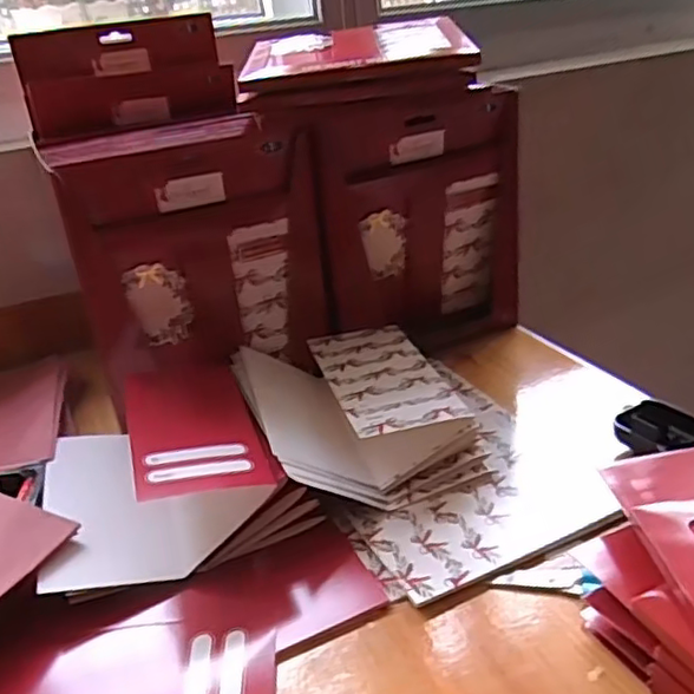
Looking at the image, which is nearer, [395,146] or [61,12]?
[395,146]

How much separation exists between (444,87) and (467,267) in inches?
7.12

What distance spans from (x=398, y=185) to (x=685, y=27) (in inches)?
29.36

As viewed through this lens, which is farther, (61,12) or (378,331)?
(61,12)

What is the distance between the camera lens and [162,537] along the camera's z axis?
0.49m

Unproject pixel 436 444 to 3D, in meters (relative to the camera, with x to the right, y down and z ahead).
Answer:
(0.064, 0.070, 0.519)

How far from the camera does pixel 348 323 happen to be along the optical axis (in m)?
0.67

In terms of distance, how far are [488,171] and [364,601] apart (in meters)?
0.40

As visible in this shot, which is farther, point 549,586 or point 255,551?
point 255,551

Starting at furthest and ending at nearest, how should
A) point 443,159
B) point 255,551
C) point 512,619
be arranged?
point 443,159, point 255,551, point 512,619

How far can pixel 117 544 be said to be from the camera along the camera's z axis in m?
0.48

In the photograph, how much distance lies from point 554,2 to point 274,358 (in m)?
0.73

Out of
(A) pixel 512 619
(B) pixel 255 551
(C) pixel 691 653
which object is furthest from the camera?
(B) pixel 255 551

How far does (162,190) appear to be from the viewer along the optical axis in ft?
1.87

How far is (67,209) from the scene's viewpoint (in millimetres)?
537

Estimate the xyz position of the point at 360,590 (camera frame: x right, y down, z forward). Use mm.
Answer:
(10, 174, 514)

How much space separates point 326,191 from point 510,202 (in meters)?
0.20

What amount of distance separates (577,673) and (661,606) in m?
0.07

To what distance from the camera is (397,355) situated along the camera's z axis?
61.0cm

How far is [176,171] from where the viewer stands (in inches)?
22.54

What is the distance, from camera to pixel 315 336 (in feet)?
2.19

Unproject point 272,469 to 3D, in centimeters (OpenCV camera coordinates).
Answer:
(-5.0, 8.1, 47.5)

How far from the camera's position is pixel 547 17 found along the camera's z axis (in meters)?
1.05
